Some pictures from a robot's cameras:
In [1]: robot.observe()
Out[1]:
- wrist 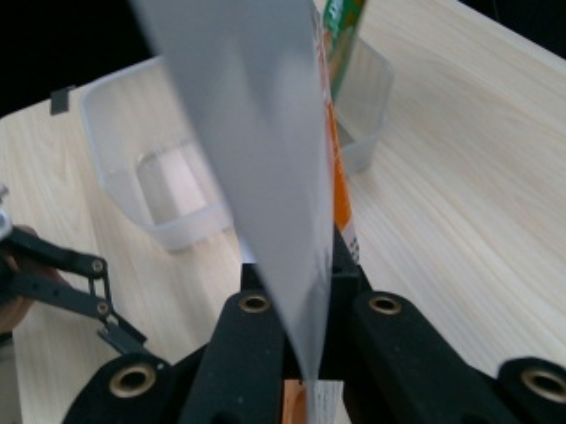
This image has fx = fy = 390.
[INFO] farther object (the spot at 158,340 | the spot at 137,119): the spot at 137,119
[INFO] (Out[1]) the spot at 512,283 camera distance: 30 cm
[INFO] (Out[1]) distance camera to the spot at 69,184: 38 cm
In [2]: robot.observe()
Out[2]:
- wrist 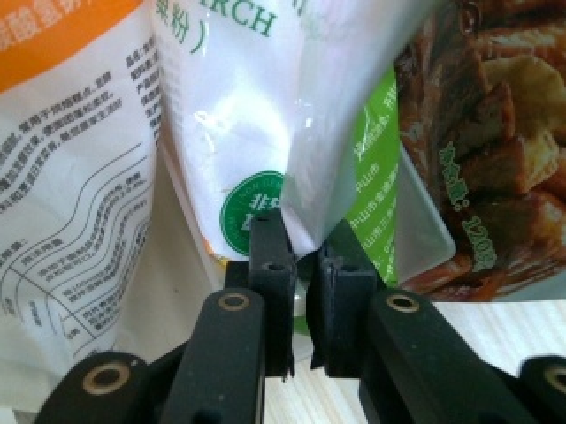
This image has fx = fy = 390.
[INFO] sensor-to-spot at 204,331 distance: 6 cm
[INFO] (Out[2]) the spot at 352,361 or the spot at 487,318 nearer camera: the spot at 352,361
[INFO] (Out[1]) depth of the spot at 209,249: 33 cm
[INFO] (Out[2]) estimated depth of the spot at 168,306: 16 cm
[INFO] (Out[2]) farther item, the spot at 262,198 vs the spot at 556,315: the spot at 556,315
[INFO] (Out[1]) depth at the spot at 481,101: 41 cm
